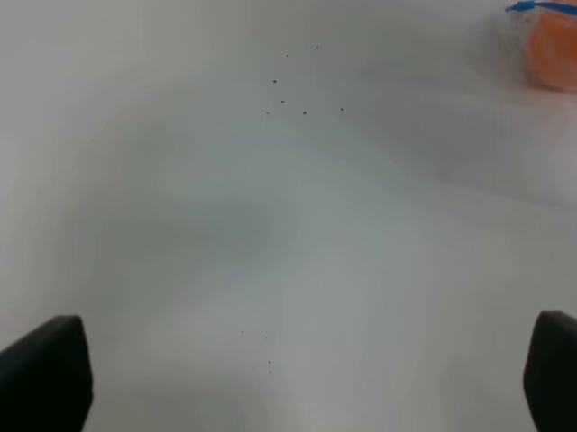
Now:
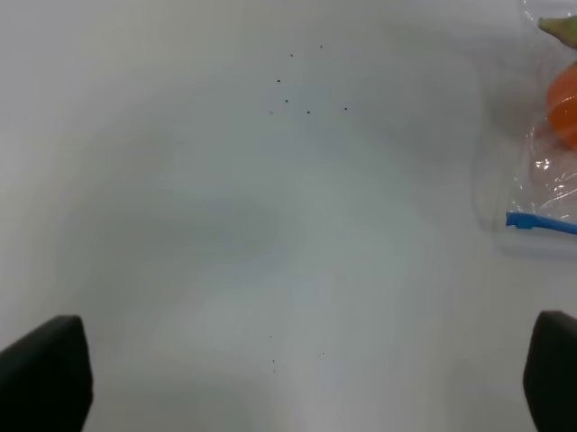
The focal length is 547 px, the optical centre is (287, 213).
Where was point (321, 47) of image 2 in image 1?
[316, 48]
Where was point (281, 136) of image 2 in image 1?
[276, 137]
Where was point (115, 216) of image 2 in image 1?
[110, 217]
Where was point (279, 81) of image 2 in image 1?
[274, 81]
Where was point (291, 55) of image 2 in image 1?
[286, 56]
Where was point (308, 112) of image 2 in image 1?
[304, 113]
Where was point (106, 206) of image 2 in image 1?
[101, 207]
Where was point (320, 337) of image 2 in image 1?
[315, 337]
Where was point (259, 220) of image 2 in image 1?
[254, 221]
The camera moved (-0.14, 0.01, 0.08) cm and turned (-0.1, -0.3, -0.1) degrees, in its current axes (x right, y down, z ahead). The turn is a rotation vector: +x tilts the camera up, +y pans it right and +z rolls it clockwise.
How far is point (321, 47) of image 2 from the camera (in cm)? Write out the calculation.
Same point in image 1: (316, 48)
Lens distortion: small
With the camera's turn undone = (316, 48) rotated by (0.1, 0.3, 0.1) degrees = (319, 47)
Shift in x = 319 − 321 = -2 px, too small to triangulate
Depth ≈ 52.2 cm
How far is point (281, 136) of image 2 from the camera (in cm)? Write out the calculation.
Same point in image 1: (276, 137)
Lens distortion: small
With the camera's turn undone = (276, 137) rotated by (0.1, 0.3, 0.1) degrees = (279, 136)
Shift in x = 279 − 281 = -2 px, too small to triangulate
Depth ≈ 46.4 cm
